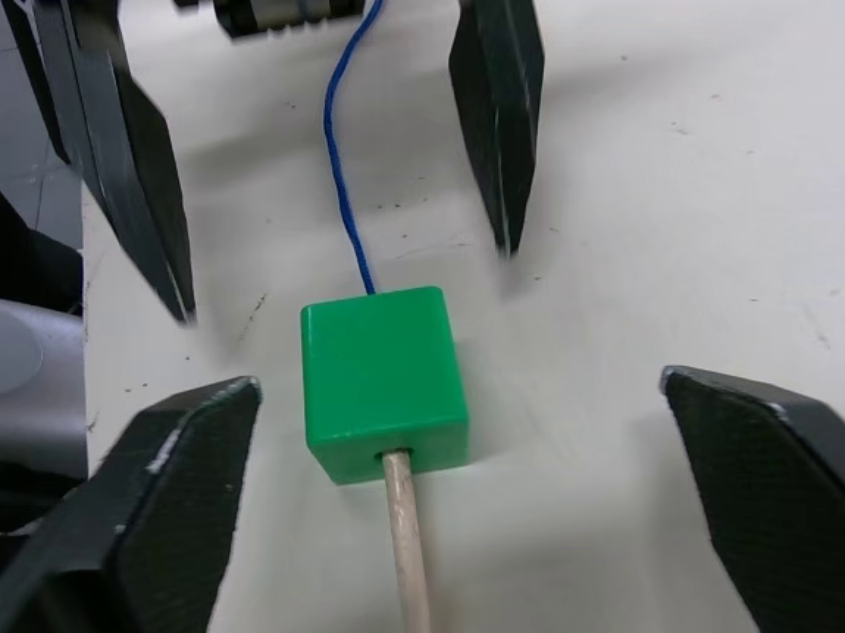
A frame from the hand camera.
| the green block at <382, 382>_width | 1.1 in. |
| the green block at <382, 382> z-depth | 4.1 in. |
